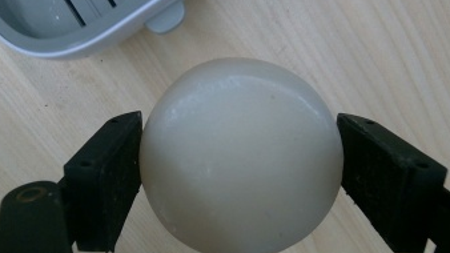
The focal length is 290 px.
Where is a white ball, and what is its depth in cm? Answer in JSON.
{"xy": [242, 155], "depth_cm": 7.6}
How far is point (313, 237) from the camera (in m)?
0.208
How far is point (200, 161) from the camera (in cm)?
7.6
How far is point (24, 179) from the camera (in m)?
0.178
